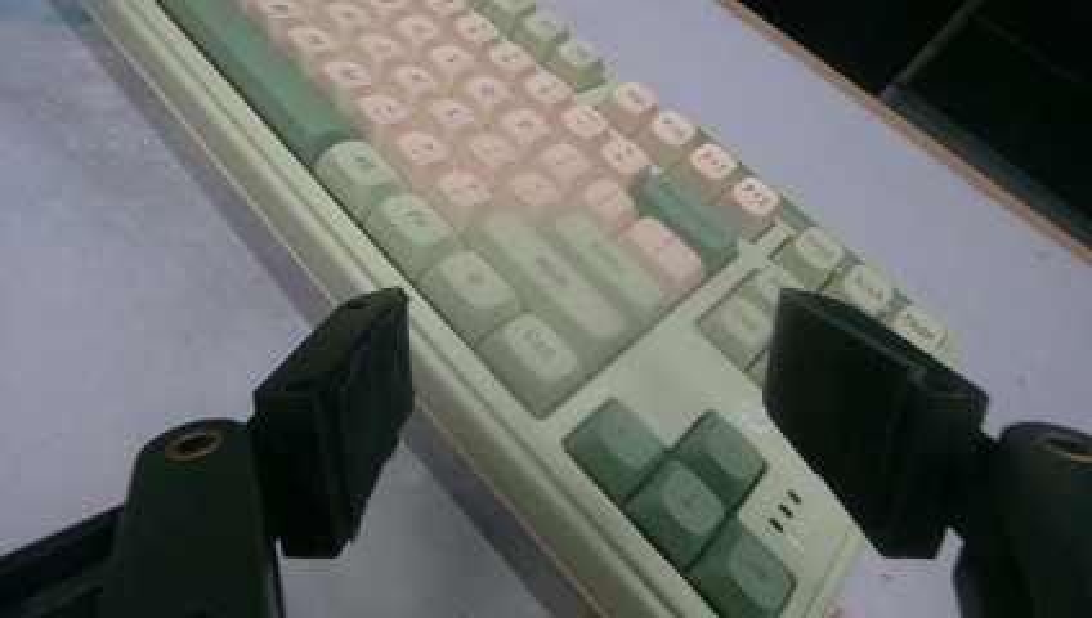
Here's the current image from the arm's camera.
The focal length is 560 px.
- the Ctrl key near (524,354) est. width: 0.8 inches.
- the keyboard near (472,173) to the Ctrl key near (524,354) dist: 2.6 inches.
